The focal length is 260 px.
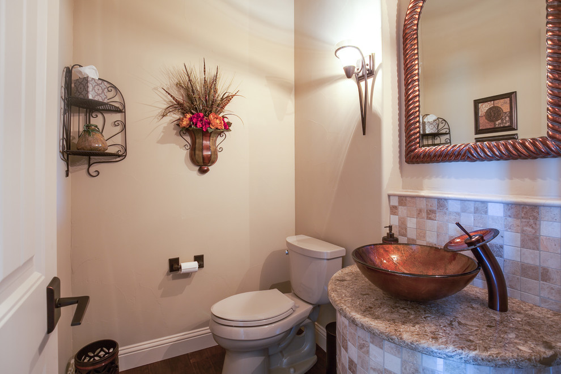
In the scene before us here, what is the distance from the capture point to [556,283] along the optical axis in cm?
83

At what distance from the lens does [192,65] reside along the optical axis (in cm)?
184

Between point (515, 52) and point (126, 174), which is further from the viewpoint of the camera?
point (126, 174)

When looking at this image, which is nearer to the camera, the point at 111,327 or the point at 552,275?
the point at 552,275

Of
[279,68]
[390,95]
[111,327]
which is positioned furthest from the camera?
[279,68]

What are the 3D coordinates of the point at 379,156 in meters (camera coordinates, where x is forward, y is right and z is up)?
(1.38, 0.52, 0.16)

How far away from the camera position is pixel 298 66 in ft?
7.15

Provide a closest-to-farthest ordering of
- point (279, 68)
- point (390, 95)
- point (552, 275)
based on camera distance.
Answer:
point (552, 275)
point (390, 95)
point (279, 68)

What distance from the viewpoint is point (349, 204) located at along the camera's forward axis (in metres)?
1.63

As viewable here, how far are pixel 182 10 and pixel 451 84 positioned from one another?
5.78ft

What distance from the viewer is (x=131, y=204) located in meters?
1.67

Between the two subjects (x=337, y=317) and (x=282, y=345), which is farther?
(x=282, y=345)

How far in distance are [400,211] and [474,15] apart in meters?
0.87

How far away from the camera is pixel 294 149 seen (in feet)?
7.34

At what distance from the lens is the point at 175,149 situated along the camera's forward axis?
1790 mm

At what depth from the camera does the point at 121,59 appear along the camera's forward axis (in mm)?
1636

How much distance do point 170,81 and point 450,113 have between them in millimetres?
1663

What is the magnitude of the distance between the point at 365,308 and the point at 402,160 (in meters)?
0.84

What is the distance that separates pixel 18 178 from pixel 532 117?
4.53 ft

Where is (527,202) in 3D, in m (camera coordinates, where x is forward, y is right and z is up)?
(0.89, 0.84, -0.05)

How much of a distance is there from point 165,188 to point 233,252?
2.23 ft

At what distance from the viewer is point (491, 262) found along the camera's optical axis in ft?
2.63

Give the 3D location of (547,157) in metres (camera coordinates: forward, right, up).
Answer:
(0.87, 0.89, 0.10)
